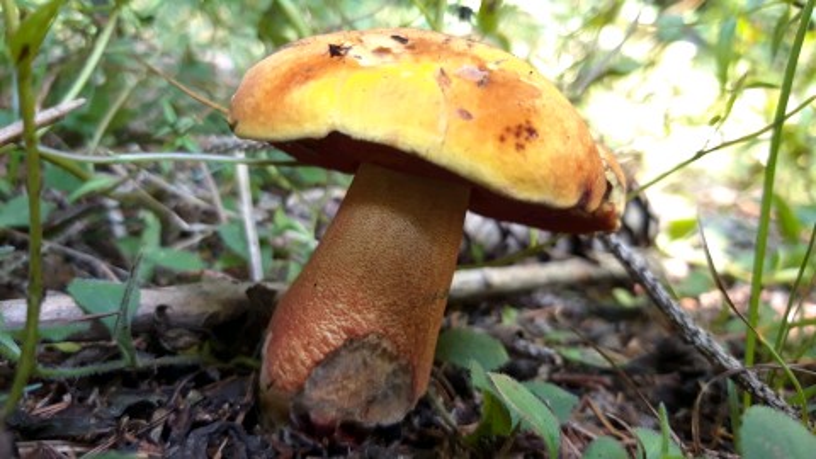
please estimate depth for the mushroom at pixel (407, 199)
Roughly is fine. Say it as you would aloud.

Twenty-six centimetres.

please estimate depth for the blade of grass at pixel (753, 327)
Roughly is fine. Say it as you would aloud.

Twenty-eight centimetres.

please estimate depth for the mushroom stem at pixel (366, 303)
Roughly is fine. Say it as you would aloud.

Twenty-six centimetres.

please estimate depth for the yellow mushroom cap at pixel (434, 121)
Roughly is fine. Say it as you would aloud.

Twenty-two centimetres.

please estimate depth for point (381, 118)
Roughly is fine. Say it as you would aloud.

Twenty-two centimetres.

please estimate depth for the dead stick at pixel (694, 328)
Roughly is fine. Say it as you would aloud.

Twenty-nine centimetres.

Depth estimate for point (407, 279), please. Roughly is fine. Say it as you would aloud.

Twenty-seven centimetres.

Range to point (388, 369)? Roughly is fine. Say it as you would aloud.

Twenty-six centimetres.

